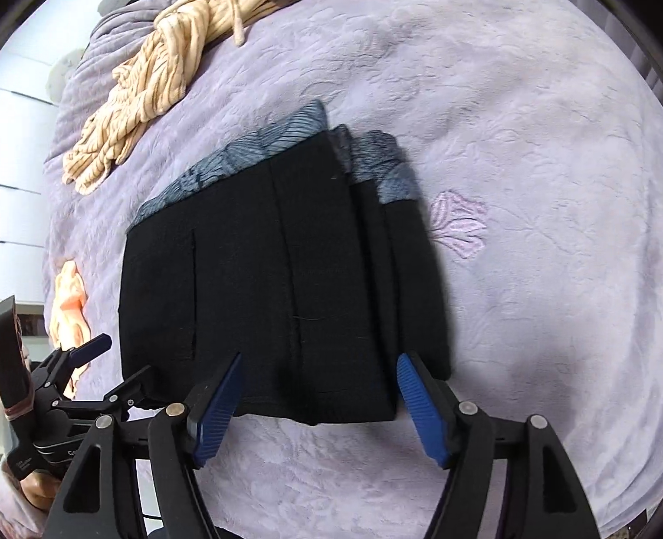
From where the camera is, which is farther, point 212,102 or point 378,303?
point 212,102

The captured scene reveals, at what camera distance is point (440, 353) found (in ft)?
0.47

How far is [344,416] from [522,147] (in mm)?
226

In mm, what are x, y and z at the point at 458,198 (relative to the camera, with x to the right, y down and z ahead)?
(93, -52, 175)

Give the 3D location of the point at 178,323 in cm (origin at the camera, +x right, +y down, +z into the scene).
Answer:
(-12.0, 4.1, 18.2)

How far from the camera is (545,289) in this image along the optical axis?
13.6cm

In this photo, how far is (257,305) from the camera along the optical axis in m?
0.16

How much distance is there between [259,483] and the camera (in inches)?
7.06

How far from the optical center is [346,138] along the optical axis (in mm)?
167

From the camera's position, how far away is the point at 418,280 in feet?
0.50

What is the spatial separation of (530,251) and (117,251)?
1.798 feet

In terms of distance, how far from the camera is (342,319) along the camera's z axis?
0.473 ft

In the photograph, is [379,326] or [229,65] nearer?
[379,326]

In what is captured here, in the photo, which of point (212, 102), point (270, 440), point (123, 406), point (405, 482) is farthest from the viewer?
point (212, 102)

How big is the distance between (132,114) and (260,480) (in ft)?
1.98

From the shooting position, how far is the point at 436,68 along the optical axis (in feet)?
0.57

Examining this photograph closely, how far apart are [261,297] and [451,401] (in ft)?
0.40

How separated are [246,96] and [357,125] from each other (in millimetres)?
138

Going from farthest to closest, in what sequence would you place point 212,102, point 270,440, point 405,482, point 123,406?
point 212,102 → point 270,440 → point 405,482 → point 123,406

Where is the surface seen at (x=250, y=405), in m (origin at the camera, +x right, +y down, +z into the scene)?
(-0.051, 0.086, 0.148)

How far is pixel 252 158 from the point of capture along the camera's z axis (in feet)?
0.58

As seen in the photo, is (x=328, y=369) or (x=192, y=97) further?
(x=192, y=97)

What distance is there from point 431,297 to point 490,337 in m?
0.05
